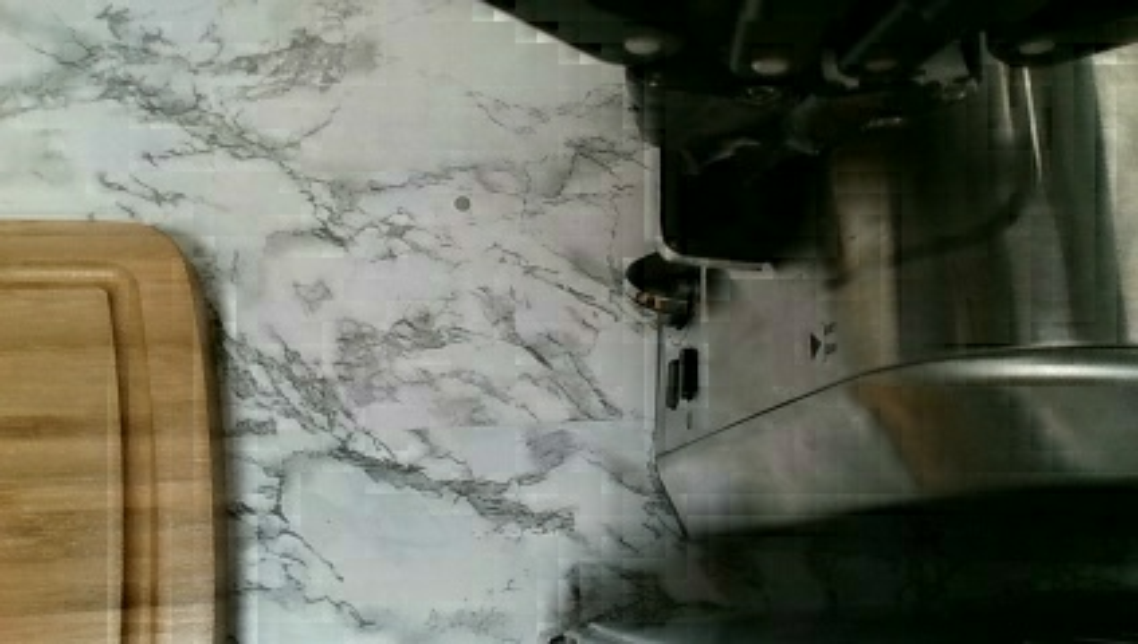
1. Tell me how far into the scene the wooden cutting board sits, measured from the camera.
Approximately 25.0 cm.
